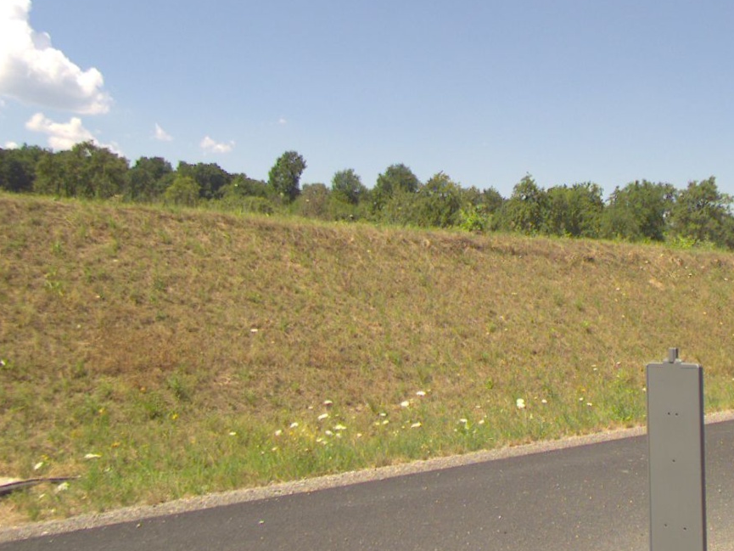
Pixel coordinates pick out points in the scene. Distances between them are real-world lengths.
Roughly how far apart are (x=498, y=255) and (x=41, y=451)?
1132 cm

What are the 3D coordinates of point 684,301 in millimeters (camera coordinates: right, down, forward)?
(7724, 621, 20017)

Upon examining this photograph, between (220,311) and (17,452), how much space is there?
4.21 m

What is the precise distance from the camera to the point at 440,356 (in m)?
13.6

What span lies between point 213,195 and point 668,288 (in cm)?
1116

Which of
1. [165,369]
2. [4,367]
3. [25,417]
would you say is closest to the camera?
[25,417]

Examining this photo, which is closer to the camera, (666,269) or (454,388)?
(454,388)

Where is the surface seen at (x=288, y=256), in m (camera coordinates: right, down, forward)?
(-1.33, -0.30, 14.60)

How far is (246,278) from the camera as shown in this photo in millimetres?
13445

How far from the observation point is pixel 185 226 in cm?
1393

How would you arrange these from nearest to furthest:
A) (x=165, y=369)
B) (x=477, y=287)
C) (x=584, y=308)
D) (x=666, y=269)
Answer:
(x=165, y=369) → (x=477, y=287) → (x=584, y=308) → (x=666, y=269)

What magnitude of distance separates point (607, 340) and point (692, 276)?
6.55 m

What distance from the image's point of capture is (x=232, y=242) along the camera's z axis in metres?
14.3

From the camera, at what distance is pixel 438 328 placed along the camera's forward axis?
14407 mm

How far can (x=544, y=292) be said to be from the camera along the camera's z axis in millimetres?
17345

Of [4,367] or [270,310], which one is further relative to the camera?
[270,310]

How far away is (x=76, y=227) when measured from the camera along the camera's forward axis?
1270cm

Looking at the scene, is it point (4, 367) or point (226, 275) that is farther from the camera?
point (226, 275)

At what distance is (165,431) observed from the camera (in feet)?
31.4

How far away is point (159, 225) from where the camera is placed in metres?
13.6

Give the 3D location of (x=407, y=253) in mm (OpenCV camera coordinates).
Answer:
(823, -415, 16508)

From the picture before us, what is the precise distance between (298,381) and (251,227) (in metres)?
4.12

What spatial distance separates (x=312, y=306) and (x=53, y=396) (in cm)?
475
